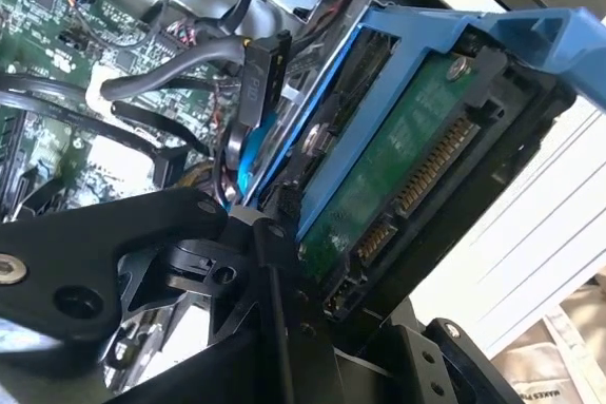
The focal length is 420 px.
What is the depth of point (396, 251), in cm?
9.8
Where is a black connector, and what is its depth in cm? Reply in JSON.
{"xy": [266, 57], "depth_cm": 10.8}
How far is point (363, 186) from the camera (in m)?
0.11
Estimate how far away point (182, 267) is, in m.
0.10
